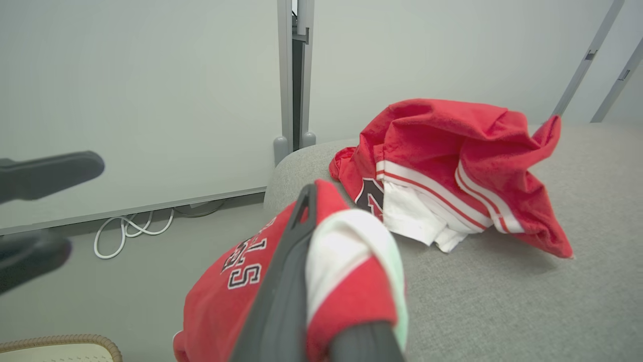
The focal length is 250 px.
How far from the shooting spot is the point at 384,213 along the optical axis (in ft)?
0.744

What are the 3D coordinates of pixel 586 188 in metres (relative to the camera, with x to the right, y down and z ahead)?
(0.353, 0.012, 0.308)

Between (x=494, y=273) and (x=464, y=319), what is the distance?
2.13 inches

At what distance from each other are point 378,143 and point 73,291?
727 millimetres

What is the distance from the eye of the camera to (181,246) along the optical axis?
2.108 ft

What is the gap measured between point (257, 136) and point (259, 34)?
23.4 cm

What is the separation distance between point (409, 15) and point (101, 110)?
715 millimetres

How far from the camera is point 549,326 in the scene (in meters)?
0.168

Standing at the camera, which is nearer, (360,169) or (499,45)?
(360,169)

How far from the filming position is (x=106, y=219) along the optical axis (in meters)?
0.697

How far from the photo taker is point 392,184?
0.227 metres

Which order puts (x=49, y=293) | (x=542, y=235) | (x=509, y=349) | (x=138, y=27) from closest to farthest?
(x=509, y=349) < (x=542, y=235) < (x=138, y=27) < (x=49, y=293)

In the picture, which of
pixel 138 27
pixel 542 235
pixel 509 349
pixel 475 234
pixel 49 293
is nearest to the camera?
pixel 509 349

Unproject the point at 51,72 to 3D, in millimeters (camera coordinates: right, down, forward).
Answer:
(-496, -198, 425)

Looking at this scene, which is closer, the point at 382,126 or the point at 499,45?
the point at 382,126

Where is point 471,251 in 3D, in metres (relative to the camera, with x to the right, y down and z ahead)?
(0.138, 0.065, 0.221)

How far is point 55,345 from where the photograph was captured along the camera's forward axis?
0.316 m

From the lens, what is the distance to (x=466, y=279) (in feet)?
0.657

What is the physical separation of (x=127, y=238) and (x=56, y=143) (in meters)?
0.286

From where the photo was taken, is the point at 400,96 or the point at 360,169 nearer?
the point at 360,169

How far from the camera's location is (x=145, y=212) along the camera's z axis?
721 mm

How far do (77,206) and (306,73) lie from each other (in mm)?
649

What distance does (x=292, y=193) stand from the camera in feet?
1.080
